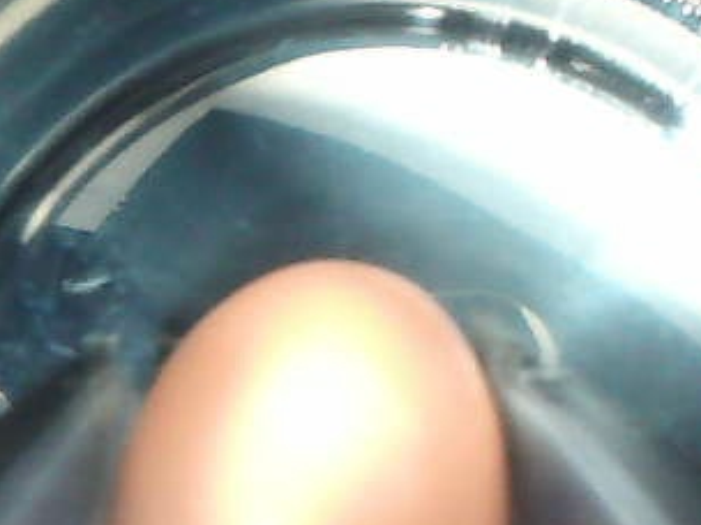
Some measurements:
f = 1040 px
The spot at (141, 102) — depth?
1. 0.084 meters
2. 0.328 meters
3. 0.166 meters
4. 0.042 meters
3. 0.166 meters
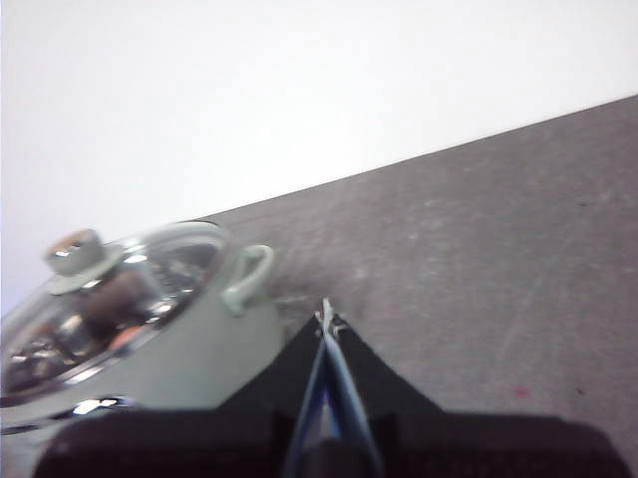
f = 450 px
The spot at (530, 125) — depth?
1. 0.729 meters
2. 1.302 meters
1. 0.729 meters
